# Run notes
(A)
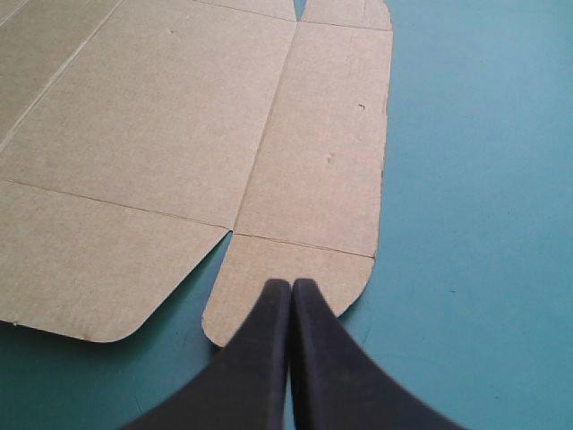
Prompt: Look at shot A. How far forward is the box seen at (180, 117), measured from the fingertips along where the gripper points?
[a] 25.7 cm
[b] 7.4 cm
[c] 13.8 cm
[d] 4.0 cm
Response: a

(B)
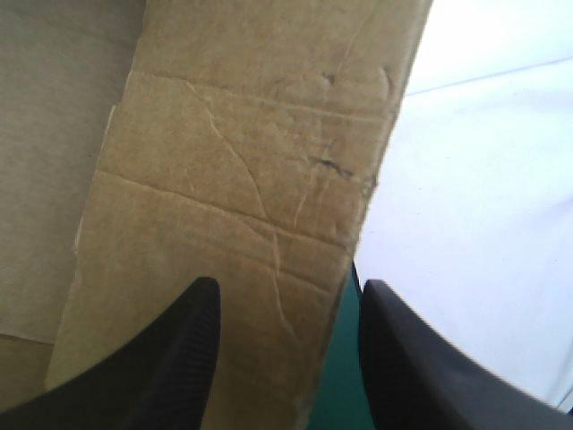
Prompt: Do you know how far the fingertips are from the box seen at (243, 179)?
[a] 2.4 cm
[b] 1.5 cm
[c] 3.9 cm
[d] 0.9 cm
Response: c

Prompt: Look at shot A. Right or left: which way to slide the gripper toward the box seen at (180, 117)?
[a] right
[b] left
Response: b

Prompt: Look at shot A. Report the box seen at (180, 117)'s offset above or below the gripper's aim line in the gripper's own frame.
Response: up 0.4 cm

